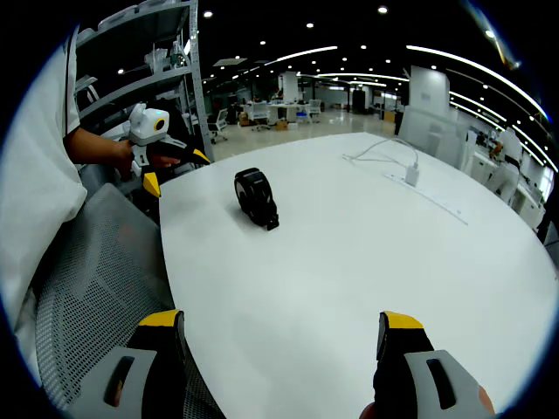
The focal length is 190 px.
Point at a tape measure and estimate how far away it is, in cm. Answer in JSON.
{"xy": [253, 189], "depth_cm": 29.1}
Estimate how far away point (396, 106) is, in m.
3.636
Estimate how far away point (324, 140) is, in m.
0.681
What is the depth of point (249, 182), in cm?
29.4
